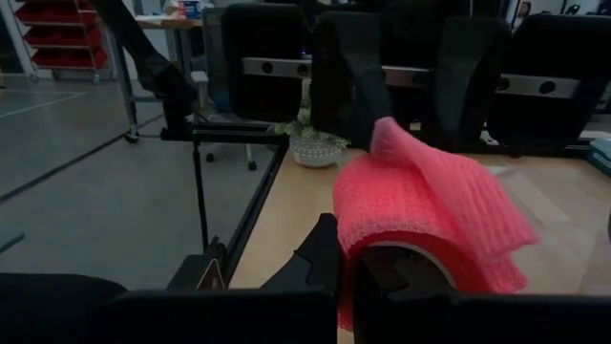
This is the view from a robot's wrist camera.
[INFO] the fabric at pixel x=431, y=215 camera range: 78mm
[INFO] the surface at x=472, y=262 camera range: 76mm
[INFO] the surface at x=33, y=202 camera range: 1839mm
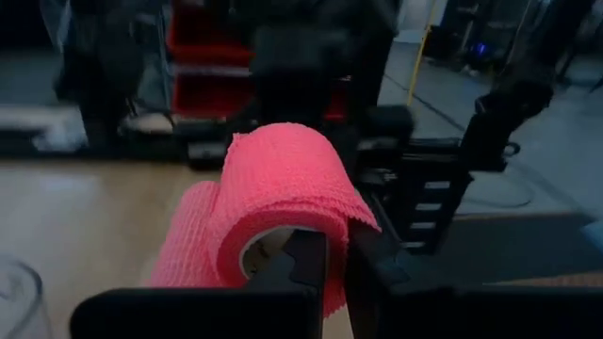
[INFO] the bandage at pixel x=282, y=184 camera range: 87mm
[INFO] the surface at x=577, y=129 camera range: 3196mm
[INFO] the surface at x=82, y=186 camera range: 372mm
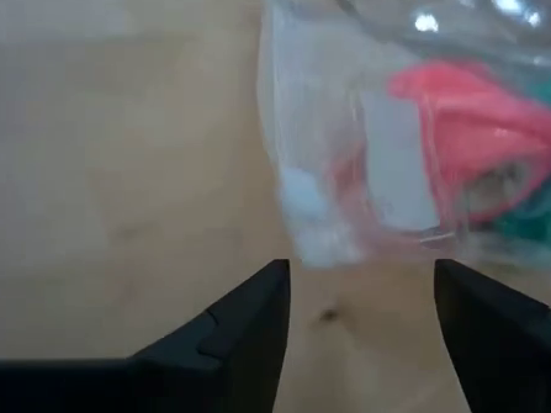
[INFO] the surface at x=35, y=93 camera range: 140mm
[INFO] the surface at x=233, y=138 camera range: 153mm
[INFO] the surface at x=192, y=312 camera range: 118mm
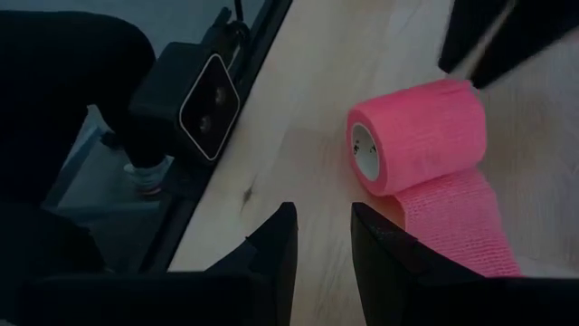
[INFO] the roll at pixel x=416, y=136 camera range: 123mm
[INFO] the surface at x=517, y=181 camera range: 156mm
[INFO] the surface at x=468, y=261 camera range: 137mm
